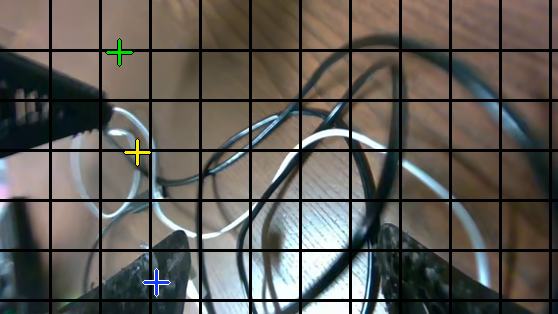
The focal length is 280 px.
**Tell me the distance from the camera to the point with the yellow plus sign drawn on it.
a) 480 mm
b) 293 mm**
b)

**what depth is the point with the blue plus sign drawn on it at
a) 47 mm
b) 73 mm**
b)

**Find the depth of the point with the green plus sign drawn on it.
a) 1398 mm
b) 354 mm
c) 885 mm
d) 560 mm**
b)

